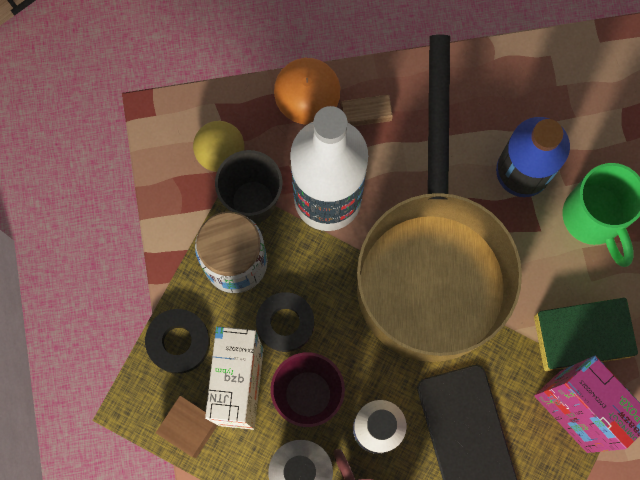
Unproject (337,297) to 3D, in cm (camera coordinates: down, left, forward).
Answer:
(6.4, -1.9, 138.0)

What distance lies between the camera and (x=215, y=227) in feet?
4.176

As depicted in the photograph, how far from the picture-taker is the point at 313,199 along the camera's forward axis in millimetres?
1252

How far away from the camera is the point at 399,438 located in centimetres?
127.0

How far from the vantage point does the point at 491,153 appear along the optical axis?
4.630 ft

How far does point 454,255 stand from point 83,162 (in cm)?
94.8

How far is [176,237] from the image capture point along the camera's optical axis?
4.569 feet

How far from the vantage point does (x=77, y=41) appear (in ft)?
7.152

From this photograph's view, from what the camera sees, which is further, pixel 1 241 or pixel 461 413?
pixel 1 241

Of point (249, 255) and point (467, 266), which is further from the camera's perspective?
point (467, 266)

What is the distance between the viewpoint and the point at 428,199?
131.5 cm

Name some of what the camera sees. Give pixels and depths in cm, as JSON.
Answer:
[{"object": "box", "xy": [592, 406], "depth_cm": 118.2}]

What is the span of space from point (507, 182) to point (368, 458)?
0.338m

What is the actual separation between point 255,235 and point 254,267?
35 mm

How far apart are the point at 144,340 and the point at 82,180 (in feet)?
2.690

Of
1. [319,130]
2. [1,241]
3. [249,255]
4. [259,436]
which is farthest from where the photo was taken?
[1,241]

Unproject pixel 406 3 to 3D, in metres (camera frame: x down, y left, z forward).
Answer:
(-0.416, -0.152, 2.194)

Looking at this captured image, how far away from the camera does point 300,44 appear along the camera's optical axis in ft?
7.150
